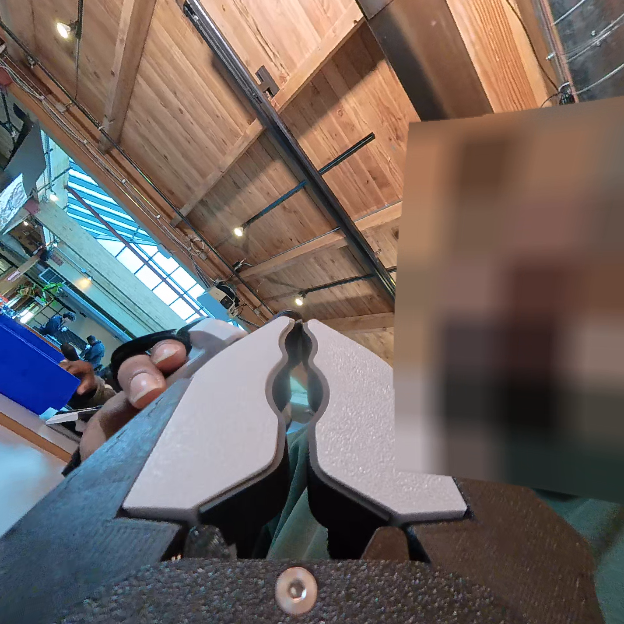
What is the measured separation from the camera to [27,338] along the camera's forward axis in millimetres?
1123

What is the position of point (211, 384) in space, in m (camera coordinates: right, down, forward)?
(-0.027, 0.020, 0.090)

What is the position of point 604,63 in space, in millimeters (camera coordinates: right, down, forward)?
(1022, -848, 1372)

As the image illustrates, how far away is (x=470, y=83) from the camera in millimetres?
1833

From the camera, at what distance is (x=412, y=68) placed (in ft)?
5.147

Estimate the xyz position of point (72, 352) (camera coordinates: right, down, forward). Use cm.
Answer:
(-77.4, 14.1, 110.6)

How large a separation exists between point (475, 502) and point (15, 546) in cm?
7.9

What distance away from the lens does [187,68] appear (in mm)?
3513

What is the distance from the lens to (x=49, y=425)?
2.249 feet

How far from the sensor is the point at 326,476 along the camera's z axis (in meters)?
0.066

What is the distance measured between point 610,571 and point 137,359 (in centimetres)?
31.2

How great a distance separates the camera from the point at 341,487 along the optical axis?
6.4 cm

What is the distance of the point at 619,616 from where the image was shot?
187 millimetres

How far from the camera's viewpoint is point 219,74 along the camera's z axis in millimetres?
3368

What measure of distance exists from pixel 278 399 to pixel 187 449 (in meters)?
0.033
